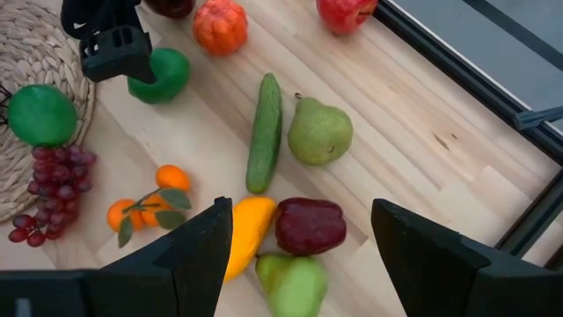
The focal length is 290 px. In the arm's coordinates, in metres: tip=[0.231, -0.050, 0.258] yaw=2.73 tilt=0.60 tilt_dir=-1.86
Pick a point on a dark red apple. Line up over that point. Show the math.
Dark red apple: at (310, 224)
Spot straight below the gripper: (304, 222)
Error right in the image ≈ 0.006 m
Error up in the image ≈ -0.002 m
Image right, in the arm's axes = (cos(yaw), sin(yaw)) = (cos(2.73), sin(2.73)) = (-0.916, 0.400)
Image up, in the arm's axes = (-sin(yaw), cos(yaw)) = (-0.400, -0.916)
Move = error right × image right + error up × image up = 0.006 × (-0.916, 0.400) + (-0.002) × (-0.400, -0.916) = (-0.005, 0.004) m
Goal = tip + move = (0.231, -0.050) + (-0.005, 0.004) = (0.226, -0.046) m
Length of the move = √((-0.005)² + 0.004²) = 0.006 m
Lined up already (within 0.02 m)? 0.006 < 0.02, so yes
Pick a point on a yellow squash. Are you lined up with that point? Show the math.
Yellow squash: at (246, 231)
Spot straight below the gripper: (304, 222)
Error right in the image ≈ -0.066 m
Error up in the image ≈ -0.010 m
Image right, in the arm's axes = (cos(yaw), sin(yaw)) = (cos(2.73), sin(2.73)) = (-0.916, 0.400)
Image up, in the arm's axes = (-sin(yaw), cos(yaw)) = (-0.400, -0.916)
Move = error right × image right + error up × image up = -0.066 × (-0.916, 0.400) + (-0.010) × (-0.400, -0.916) = (0.064, -0.017) m
Goal = tip + move = (0.231, -0.050) + (0.064, -0.017) = (0.295, -0.067) m
Length of the move = √(0.064² + (-0.017)²) = 0.066 m
Lined up (within 0.02 m)? 0.066 ≥ 0.02, so no
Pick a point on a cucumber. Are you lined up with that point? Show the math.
Cucumber: at (263, 132)
Spot straight below the gripper: (304, 222)
Error right in the image ≈ -0.051 m
Error up in the image ≈ 0.113 m
Image right, in the arm's axes = (cos(yaw), sin(yaw)) = (cos(2.73), sin(2.73)) = (-0.916, 0.400)
Image up, in the arm's axes = (-sin(yaw), cos(yaw)) = (-0.400, -0.916)
Move = error right × image right + error up × image up = -0.051 × (-0.916, 0.400) + 0.113 × (-0.400, -0.916) = (0.002, -0.124) m
Goal = tip + move = (0.231, -0.050) + (0.002, -0.124) = (0.233, -0.174) m
Length of the move = √(0.002² + (-0.124)²) = 0.124 m
Lined up (within 0.02 m)? 0.124 ≥ 0.02, so no
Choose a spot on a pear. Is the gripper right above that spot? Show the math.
Pear: at (318, 132)
Spot straight below the gripper: (304, 222)
Error right in the image ≈ 0.019 m
Error up in the image ≈ 0.100 m
Image right, in the arm's axes = (cos(yaw), sin(yaw)) = (cos(2.73), sin(2.73)) = (-0.916, 0.400)
Image up, in the arm's axes = (-sin(yaw), cos(yaw)) = (-0.400, -0.916)
Move = error right × image right + error up × image up = 0.019 × (-0.916, 0.400) + 0.100 × (-0.400, -0.916) = (-0.057, -0.084) m
Goal = tip + move = (0.231, -0.050) + (-0.057, -0.084) = (0.174, -0.134) m
Length of the move = √((-0.057)² + (-0.084)²) = 0.102 m
Lined up (within 0.02 m)? 0.102 ≥ 0.02, so no
